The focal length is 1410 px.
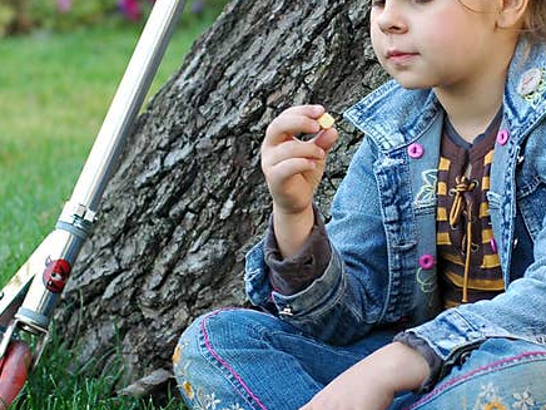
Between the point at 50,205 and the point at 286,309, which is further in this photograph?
the point at 50,205

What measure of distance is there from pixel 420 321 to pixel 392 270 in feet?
0.39

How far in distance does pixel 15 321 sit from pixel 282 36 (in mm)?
741

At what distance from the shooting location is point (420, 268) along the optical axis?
2.45 metres

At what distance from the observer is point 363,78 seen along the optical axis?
2.67 metres

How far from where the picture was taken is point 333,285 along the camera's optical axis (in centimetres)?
241

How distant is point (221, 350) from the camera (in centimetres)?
243

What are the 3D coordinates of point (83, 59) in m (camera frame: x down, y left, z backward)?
(-0.66, 0.86, -6.52)

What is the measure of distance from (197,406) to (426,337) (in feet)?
1.59

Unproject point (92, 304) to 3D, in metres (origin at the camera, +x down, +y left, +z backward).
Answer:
(0.20, 0.37, -2.94)

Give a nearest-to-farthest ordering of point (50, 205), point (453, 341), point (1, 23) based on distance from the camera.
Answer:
point (453, 341) → point (50, 205) → point (1, 23)

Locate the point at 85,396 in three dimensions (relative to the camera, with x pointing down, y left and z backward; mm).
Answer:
(374, 365, -2768)

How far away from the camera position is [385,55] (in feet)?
7.47

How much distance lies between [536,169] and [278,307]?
510 mm

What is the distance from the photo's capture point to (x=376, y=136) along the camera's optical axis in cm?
247

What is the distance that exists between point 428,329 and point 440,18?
49cm

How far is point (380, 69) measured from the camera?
2649 mm

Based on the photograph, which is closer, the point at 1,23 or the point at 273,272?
the point at 273,272

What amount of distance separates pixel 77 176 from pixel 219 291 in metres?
1.72

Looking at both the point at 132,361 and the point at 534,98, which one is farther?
the point at 132,361

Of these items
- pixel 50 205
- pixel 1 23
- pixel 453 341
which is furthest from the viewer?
pixel 1 23

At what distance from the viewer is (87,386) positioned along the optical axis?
278 centimetres

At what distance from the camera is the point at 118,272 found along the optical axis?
290cm
